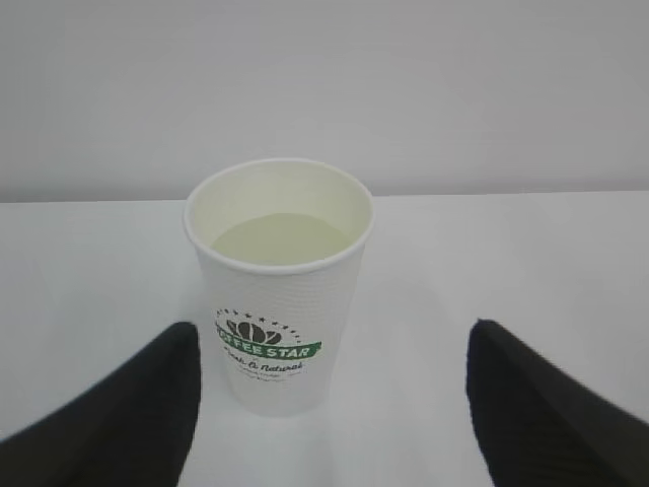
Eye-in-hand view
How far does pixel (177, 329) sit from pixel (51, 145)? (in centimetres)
36.9 cm
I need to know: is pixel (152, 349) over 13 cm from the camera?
No
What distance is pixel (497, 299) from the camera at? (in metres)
0.345 m
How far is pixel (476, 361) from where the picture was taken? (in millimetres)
110 mm
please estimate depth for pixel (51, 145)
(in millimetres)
412 mm
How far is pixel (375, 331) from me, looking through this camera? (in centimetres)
31.5 cm
